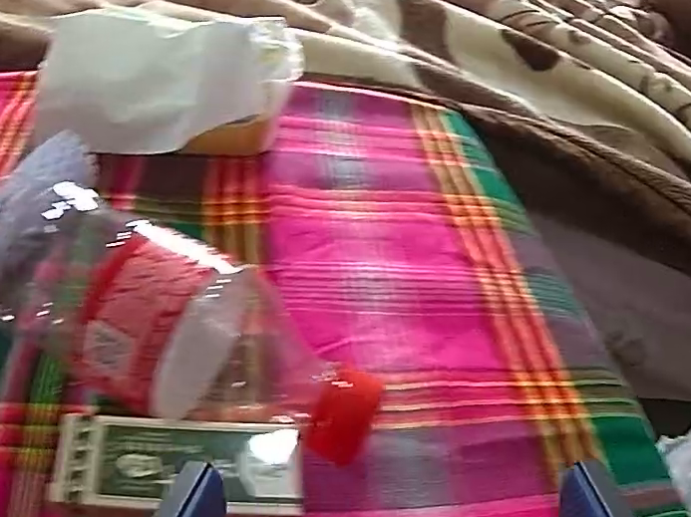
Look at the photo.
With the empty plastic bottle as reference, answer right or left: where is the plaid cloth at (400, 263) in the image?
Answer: Right
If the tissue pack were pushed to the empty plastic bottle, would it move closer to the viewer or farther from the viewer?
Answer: Closer
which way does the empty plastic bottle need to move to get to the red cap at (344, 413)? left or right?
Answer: Right
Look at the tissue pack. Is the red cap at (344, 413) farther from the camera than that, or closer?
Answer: Closer
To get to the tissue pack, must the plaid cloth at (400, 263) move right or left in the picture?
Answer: Left
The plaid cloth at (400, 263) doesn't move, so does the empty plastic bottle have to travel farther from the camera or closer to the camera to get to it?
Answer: Farther
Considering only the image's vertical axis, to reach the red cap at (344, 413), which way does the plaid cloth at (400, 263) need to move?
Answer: Down
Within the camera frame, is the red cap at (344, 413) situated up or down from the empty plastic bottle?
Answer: Down
